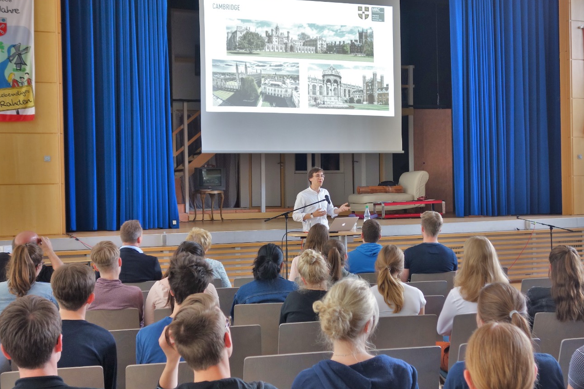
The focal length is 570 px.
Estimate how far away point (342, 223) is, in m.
6.293
